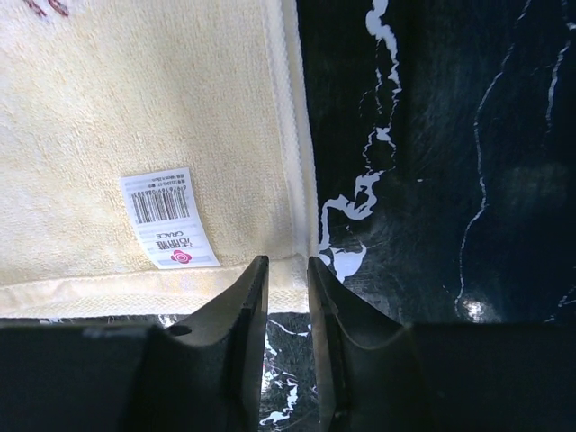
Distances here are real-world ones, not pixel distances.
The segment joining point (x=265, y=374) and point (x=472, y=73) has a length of 18.2 centimetres.
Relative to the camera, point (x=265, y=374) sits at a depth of 20.5 centimetres.
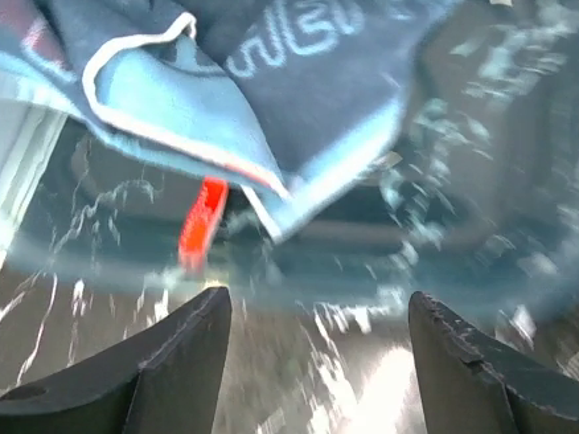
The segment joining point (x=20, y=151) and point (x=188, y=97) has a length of 13.9 centimetres.
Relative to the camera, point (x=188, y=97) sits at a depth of 30.3 centimetres.
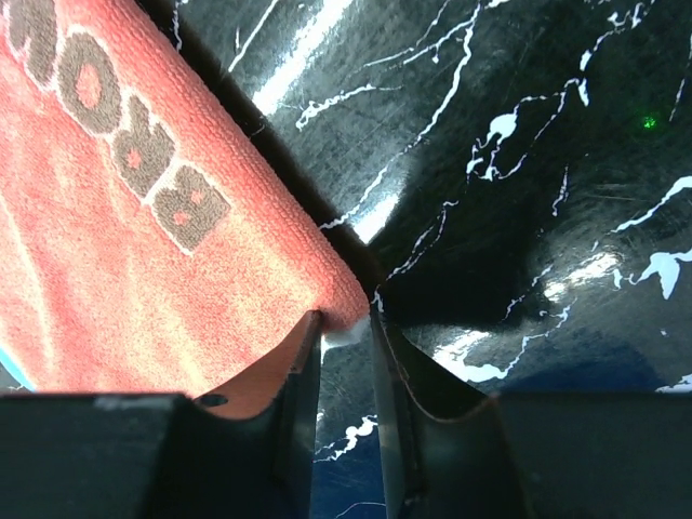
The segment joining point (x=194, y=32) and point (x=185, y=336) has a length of 11.8 centimetres.
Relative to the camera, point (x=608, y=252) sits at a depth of 11.4 centimetres.
